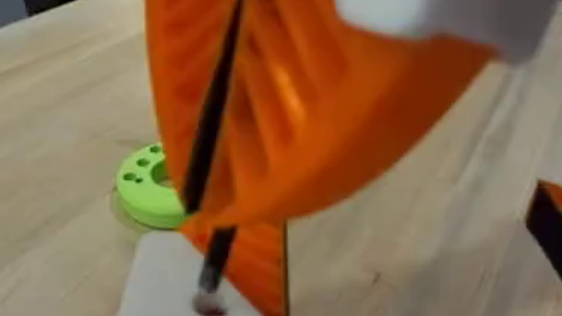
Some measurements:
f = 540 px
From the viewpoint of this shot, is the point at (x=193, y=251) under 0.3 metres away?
yep
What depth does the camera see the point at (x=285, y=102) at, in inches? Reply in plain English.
Relative to the camera, the point at (x=285, y=102) sits at a depth of 4.2 inches.
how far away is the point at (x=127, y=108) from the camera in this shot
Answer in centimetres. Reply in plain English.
The point at (x=127, y=108) has a depth from the camera of 53.0 centimetres.
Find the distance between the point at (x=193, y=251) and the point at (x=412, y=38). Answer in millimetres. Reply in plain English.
Between the point at (x=193, y=251) and the point at (x=412, y=38), the distance is 83 millimetres.
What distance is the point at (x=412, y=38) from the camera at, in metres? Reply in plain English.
From the viewpoint of this photo, the point at (x=412, y=38) is 0.081 metres away.
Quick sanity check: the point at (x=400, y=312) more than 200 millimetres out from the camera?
yep
